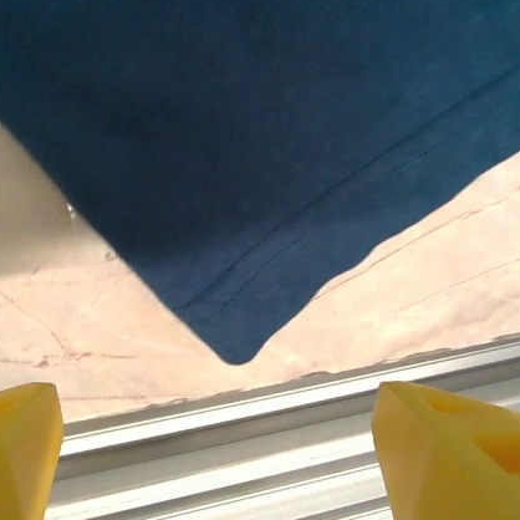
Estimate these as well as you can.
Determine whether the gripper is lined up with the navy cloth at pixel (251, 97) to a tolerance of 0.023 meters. no
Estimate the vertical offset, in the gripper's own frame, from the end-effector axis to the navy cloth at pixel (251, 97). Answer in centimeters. up by 5.0 centimeters
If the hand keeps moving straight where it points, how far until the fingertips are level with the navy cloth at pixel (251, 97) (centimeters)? 4.2 centimeters
